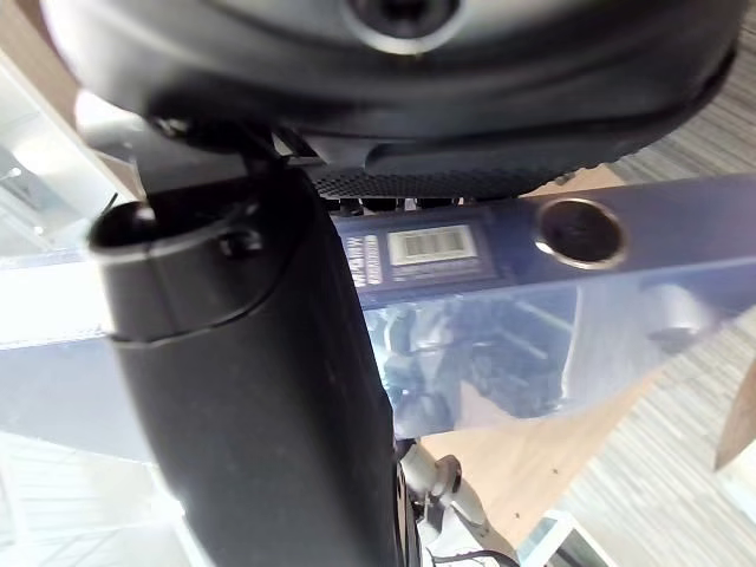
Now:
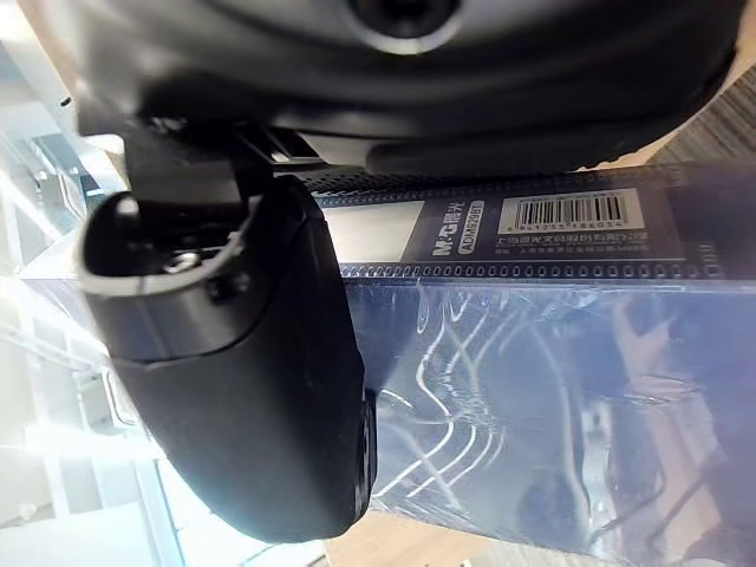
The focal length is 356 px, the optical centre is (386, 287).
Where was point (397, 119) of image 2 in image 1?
on the gripper
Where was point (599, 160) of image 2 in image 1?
on the gripper
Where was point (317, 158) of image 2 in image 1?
on the gripper
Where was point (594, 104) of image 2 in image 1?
on the gripper
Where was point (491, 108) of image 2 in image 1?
on the gripper
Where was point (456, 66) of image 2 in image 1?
on the gripper
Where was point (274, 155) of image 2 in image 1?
on the gripper
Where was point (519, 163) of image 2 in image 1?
on the gripper
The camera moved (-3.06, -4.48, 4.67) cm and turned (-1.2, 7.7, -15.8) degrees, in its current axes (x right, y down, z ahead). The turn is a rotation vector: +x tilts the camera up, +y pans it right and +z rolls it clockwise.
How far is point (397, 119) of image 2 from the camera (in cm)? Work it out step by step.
Match in image 1: it moves with the camera, so can't triangulate
Depth by eye ≈ 5.1 cm
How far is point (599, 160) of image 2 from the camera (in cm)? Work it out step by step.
Match in image 1: it moves with the camera, so can't triangulate
Depth by eye ≈ 6.4 cm
